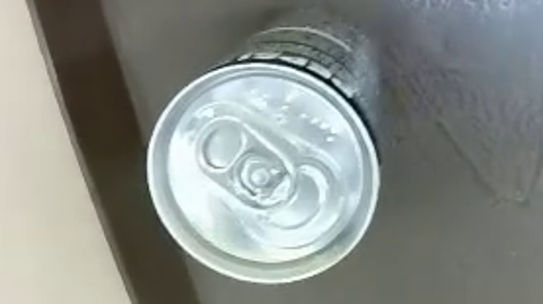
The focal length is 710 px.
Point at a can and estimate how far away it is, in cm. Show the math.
Location: (263, 157)
Edge pixels: (149, 150), (374, 146)
Size in pixels = sqrt((374 - 149)^2 + (150 - 146)^2) = 225 px
Physical size ≈ 5.1 cm
Depth = focal length * physical size / size in pixels = 710 * 5.1 / 225 = 16.1 cm
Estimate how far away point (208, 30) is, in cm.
26.0
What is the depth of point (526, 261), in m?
0.290
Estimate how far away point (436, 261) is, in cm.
29.0
